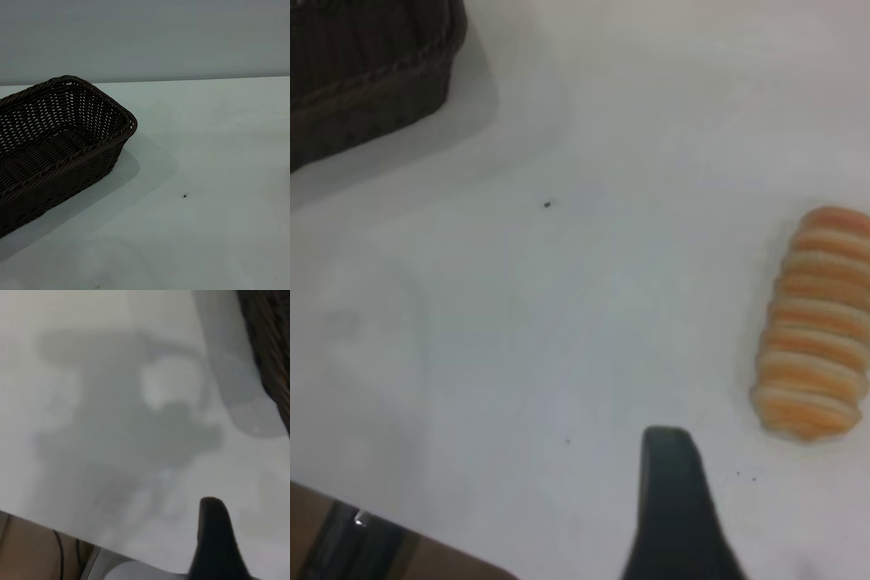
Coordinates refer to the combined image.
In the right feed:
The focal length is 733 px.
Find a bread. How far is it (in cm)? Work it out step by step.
Location: (820, 321)
Edge pixels: (797, 439), (849, 209)
Span in the image = sqrt((849 - 797)**2 + (439 - 209)**2) = 236 px
Actual span ~ 14.6 cm
Depth = focal length * actual span / span in the image = 733 * 14.6 / 236 = 45.3 cm
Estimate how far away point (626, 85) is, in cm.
56.8
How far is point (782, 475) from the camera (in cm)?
44.8
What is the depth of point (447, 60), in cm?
52.2
